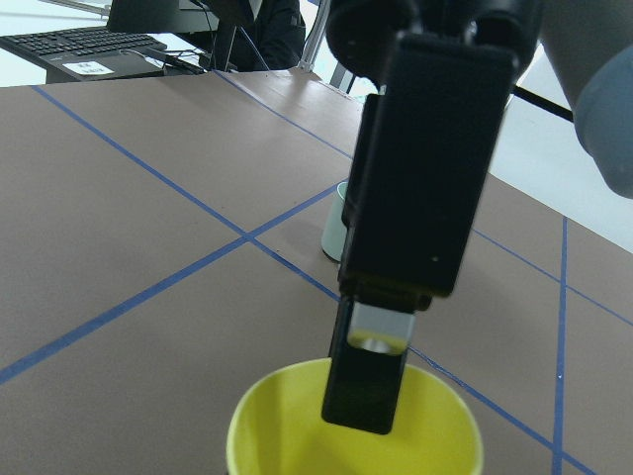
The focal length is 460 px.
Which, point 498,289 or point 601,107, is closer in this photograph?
point 601,107

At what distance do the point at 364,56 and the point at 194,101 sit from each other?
2.345ft

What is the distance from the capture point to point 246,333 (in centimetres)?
43.1

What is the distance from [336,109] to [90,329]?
2.813 ft

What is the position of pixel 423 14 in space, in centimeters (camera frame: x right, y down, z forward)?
(3.3, -6.9, 14.0)

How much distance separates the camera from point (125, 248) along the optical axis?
46.1 cm

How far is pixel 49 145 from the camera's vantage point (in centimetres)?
55.3

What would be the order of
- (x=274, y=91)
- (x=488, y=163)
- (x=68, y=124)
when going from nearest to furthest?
(x=488, y=163) → (x=68, y=124) → (x=274, y=91)

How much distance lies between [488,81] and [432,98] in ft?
0.04

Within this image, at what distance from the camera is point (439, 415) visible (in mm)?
179

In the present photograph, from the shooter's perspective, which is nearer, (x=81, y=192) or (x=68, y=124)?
(x=81, y=192)

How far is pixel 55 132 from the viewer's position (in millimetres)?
580

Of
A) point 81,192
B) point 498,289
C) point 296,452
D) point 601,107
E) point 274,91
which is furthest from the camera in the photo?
point 274,91

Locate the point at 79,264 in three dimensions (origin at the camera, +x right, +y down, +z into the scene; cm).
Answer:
(-21.8, 2.3, 42.2)

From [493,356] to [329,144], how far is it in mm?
517

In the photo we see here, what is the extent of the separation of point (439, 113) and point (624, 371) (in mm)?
693

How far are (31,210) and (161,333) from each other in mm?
195

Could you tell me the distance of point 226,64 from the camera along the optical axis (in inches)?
43.21

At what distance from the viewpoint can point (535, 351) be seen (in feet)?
1.94

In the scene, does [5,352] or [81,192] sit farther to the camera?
[81,192]

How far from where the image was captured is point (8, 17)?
1.05m

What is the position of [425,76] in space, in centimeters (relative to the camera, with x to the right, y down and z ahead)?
(2.5, -3.7, 10.6)

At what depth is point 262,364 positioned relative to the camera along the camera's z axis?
41.0 cm
